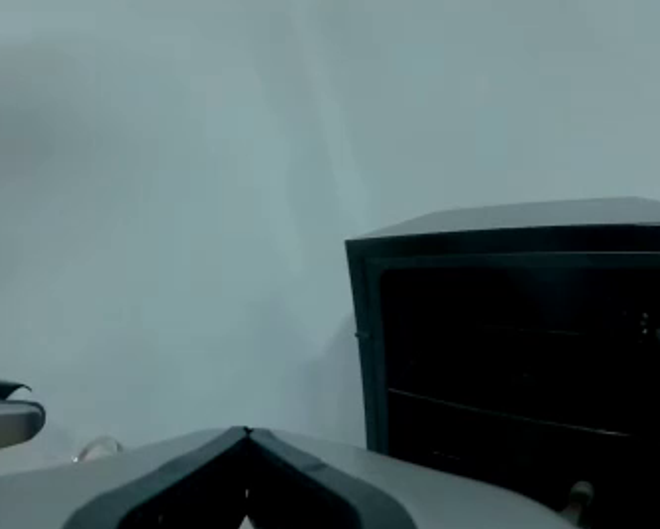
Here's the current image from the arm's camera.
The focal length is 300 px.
Q: Of the point at column 302, row 88 and the point at column 324, row 430, is the latter farther from the camera?
Options: Yes | No
A: Yes
Q: What depth does the camera see the point at column 328, row 335 at?
Options: 0.36 meters | 0.77 meters | 0.17 meters
A: 0.77 meters
Q: How much larger is the depth of the point at column 300, row 288 than that of the point at column 220, row 113?
Options: 0.09 meters | 0.17 meters
A: 0.17 meters
Q: From the camera, how far is the point at column 294, row 304?
Options: 3.14 meters | 1.54 meters | 0.76 meters | 0.37 meters
A: 0.76 meters
Q: What's the depth of the point at column 312, row 109 in this frame?
Options: 0.66 meters | 2.37 meters | 0.35 meters | 1.25 meters
A: 0.66 meters
